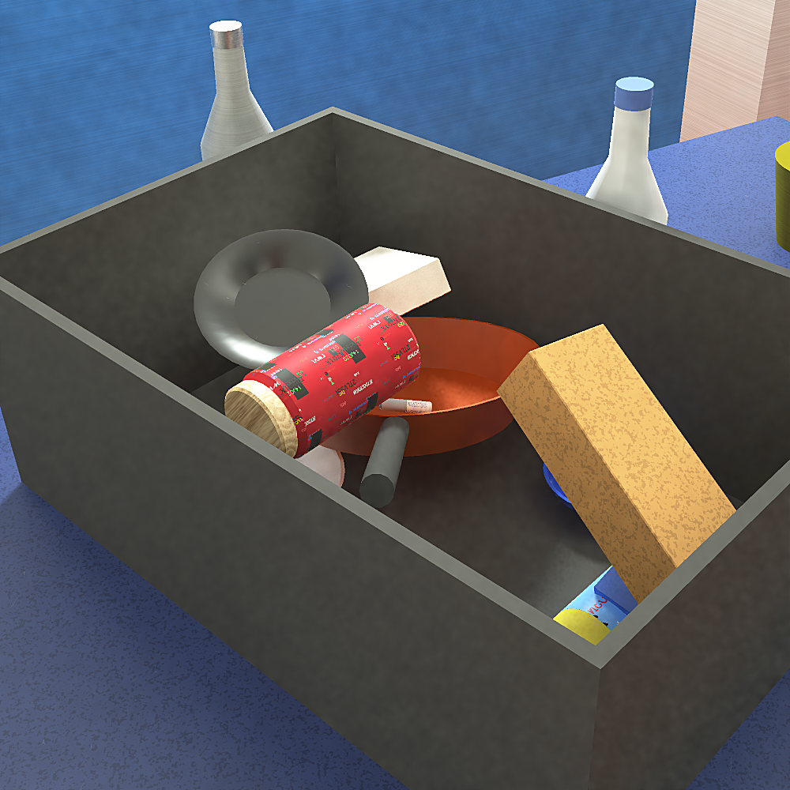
The depth of the jar at (x=327, y=380) is eight hundred twenty-seven millimetres.
Between point (x=786, y=8) and the box at (x=615, y=456), the one that comes first in depth is the box at (x=615, y=456).
Point (x=194, y=602) appears at a camera distance of eight hundred eighty millimetres.
Judging by eye, the plate at (x=275, y=293) is nine hundred sixty-seven millimetres from the camera.
Checking point (x=277, y=249) against point (x=698, y=505), the farther from the camera turns out to be point (x=277, y=249).
distance from the box at (x=615, y=456) to the battery at (x=406, y=406) is roughly two hundred fifty-nine millimetres
Of point (x=650, y=559) and point (x=142, y=617), the one sitting further away is point (x=142, y=617).
